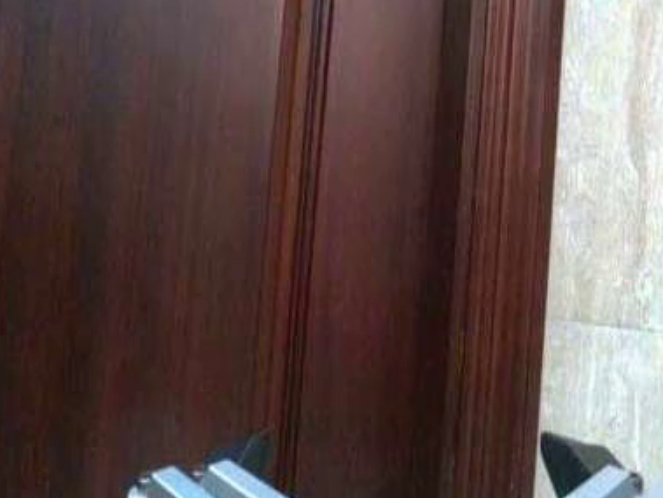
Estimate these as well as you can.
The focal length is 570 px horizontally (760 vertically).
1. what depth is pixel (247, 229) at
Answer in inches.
22.1
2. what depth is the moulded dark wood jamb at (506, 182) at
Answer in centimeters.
46.9
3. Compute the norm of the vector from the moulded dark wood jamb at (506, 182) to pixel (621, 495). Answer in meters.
0.346
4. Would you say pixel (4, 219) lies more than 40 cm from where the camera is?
Yes
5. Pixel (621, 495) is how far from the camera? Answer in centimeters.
14.3
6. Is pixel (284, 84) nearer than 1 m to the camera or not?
Yes
